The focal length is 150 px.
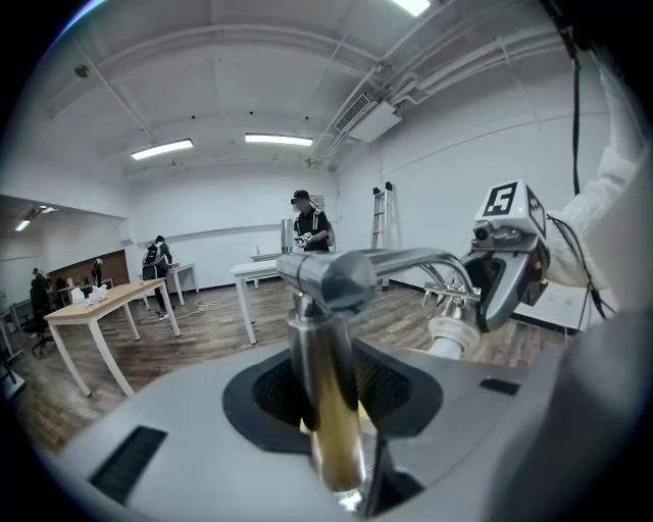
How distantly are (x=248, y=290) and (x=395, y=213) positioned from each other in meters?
3.48

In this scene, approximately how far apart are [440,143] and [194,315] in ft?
15.28

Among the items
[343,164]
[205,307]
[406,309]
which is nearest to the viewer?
[406,309]

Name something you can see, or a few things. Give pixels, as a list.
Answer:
- top joint (332, 278)

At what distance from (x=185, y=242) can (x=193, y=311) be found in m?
2.04

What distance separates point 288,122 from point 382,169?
2118mm

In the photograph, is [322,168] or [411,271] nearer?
[411,271]

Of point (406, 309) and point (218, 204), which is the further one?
point (218, 204)

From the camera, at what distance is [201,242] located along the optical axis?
3.20m

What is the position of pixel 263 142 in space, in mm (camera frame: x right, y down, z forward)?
(-1449, -2683, 2794)

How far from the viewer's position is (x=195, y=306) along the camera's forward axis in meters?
2.37

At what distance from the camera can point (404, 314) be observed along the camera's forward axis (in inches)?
70.40

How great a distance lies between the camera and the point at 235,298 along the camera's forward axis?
2.77 metres

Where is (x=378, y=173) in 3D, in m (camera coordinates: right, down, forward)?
(1.015, -1.805, 2.831)

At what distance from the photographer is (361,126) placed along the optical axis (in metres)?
2.11

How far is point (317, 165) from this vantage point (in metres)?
3.89

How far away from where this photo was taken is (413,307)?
1924 mm

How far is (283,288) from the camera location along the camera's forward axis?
10.775 ft
